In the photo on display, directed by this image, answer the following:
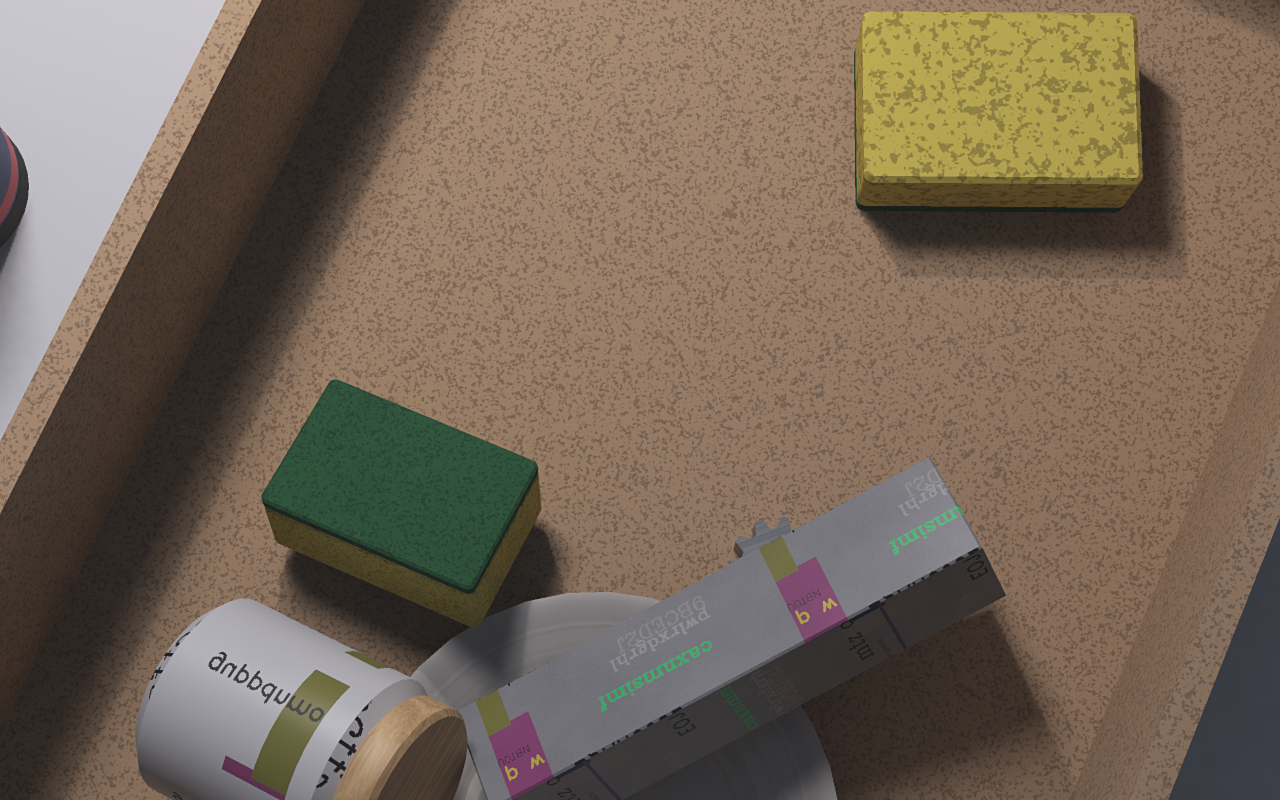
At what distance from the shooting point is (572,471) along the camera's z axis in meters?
0.883

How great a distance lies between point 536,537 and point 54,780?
0.202 meters

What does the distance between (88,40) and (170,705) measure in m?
0.291

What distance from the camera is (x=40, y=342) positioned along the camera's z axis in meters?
0.898

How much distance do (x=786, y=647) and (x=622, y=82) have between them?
252 millimetres

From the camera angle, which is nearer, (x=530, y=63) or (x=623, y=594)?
(x=623, y=594)

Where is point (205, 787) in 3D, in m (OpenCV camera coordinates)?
(-0.149, 0.133, 0.784)

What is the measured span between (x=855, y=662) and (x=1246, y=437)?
0.161 metres

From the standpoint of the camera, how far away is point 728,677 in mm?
795

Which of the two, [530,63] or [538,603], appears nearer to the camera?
[538,603]

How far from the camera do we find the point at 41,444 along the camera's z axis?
2.538 ft

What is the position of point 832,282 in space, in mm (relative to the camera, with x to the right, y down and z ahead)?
(75, -46, 898)

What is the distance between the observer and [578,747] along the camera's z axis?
0.802m

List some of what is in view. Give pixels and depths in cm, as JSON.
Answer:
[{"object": "sponge", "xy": [403, 502], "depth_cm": 83.0}]

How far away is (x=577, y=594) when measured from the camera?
0.853m

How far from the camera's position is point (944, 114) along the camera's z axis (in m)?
0.869

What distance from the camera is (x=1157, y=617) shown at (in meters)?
0.840
